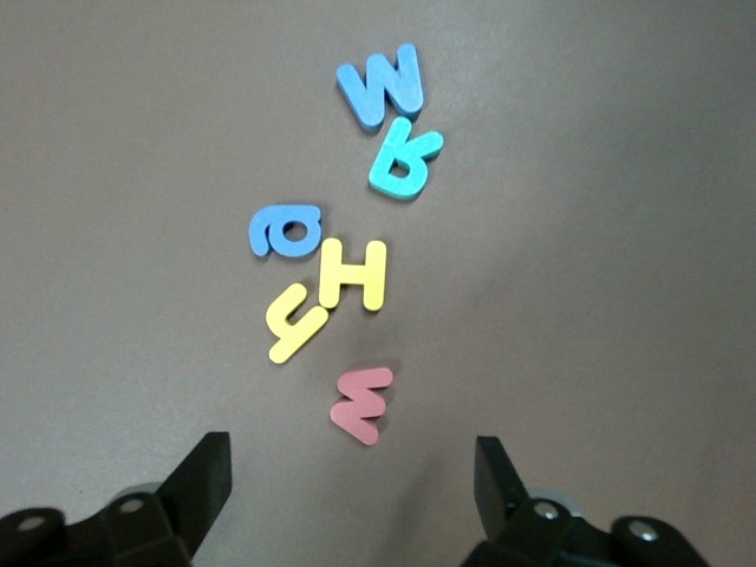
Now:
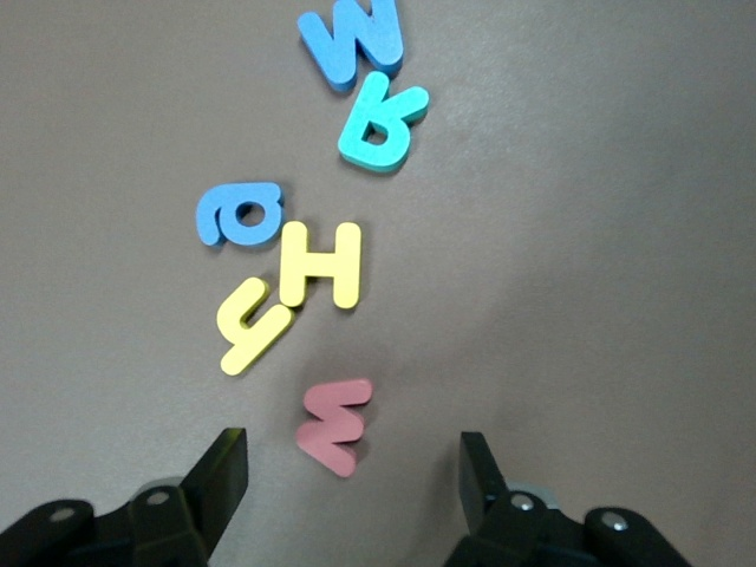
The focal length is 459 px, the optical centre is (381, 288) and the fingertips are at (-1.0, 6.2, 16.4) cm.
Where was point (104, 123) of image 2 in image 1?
[167, 146]
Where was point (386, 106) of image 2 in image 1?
[409, 147]
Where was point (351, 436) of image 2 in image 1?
[375, 413]
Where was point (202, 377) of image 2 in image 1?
[251, 364]
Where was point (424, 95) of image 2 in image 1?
[440, 138]
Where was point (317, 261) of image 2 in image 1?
[350, 271]
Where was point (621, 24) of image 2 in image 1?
[597, 86]
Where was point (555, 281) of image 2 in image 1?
[539, 291]
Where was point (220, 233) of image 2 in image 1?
[269, 246]
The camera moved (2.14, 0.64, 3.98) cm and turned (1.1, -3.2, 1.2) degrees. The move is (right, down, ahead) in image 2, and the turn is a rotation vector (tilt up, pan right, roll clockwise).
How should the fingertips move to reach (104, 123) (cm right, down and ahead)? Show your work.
In image 1: (167, 146)
Lens distortion: small
Without the rotation = (167, 146) rotated by (-1.1, 3.2, -1.2) degrees = (196, 163)
Disparity in x = 196 - 104 = 92 px
Pixels from centre = 196 - 381 = -185 px
Depth = (focal length * move right - pixels from centre * move ahead) / disparity = (459 * 2.14 - (-185) * 3.98) / 92 = (982.26 - (-736.3)) / 92 = 1718.56 / 92 = 18.7 cm
Right of the camera = (x - centre x) * depth / focal length = (104 - 381) * 18.7 / 459 = -11.3 cm
Down from the camera = (y - centre y) * depth / focal length = (123 - 288) * 18.7 / 459 = -6.7 cm
Offset = (right, down, depth) - fingertips = (-11.3, -6.7, 18.7) - (-1.0, 6.2, 16.4) = (-10.3, -12.9, 2.3) cm
Between the fingers? no
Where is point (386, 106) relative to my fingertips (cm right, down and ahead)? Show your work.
In image 1: (409, 147)
Lens distortion: small
Without the rotation = (409, 147) rotated by (-1.1, 3.2, -1.2) degrees = (432, 155)
Disparity in y = 155 - 106 = 49 px
Pixels from centre = 155 - 288 = -133 px
Depth = (focal length * move down - pixels from centre * move ahead) / disparity = (459 * 0.64 - (-133) * 3.98) / 49 = (293.76 - (-529.34)) / 49 = 823.1 / 49 = 16.8 cm
Right of the camera = (x - centre x) * depth / focal length = (386 - 381) * 16.8 / 459 = 0.2 cm
Down from the camera = (y - centre y) * depth / focal length = (106 - 288) * 16.8 / 459 = -6.7 cm
Offset = (right, down, depth) - fingertips = (0.2, -6.7, 16.8) - (-1.0, 6.2, 16.4) = (1.2, -12.9, 0.4) cm
Between the fingers? no
